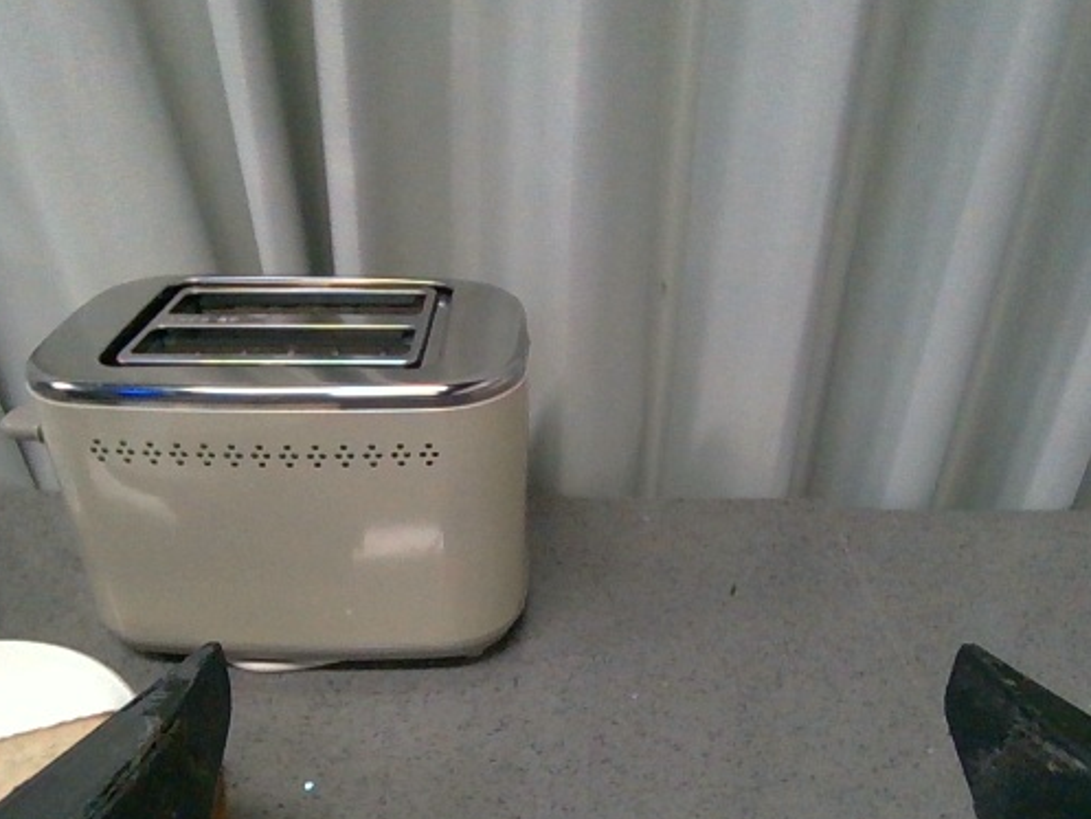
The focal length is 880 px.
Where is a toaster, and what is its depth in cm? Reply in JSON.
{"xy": [290, 455], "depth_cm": 41.3}
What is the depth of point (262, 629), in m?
0.471
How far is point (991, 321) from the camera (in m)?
0.591
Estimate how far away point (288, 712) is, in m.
0.468
